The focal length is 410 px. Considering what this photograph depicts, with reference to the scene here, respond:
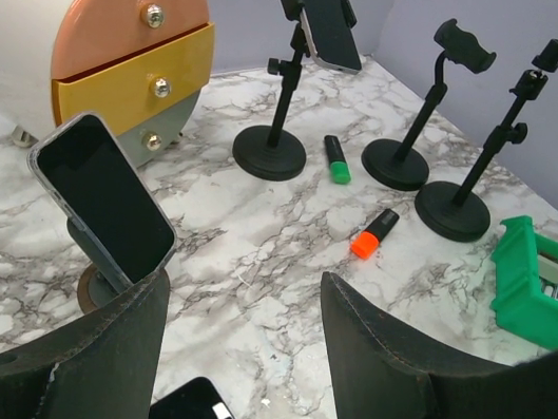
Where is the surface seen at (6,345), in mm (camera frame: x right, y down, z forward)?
(-251, 125, 362)

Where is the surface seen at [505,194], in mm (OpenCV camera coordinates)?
(385, -25, 714)

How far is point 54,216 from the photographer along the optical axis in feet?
1.54

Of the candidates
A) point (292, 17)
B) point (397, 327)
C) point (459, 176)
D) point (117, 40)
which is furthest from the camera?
point (459, 176)

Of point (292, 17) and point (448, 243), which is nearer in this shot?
point (292, 17)

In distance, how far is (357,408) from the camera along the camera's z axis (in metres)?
0.09

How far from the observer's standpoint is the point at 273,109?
723mm

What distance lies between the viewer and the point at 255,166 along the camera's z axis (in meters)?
0.59

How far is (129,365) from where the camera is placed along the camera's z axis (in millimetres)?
100

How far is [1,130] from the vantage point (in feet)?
1.78

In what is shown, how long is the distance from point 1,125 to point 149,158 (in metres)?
0.21

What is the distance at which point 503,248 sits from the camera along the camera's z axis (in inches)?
22.73

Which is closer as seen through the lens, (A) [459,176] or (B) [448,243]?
(B) [448,243]

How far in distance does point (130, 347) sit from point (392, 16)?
38.79 inches

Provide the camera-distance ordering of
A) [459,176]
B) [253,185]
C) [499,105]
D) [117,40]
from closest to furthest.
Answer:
[117,40] → [253,185] → [459,176] → [499,105]

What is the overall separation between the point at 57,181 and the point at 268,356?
0.847 ft

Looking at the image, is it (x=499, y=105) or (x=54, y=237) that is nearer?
(x=54, y=237)

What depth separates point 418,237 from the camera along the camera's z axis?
0.59 m

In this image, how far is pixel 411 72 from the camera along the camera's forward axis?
0.93 metres

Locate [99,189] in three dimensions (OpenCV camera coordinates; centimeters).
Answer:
(-14.8, -1.6, 33.5)

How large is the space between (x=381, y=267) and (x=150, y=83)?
1.164 feet

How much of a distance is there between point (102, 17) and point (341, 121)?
1.527 feet

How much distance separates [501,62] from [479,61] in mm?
290
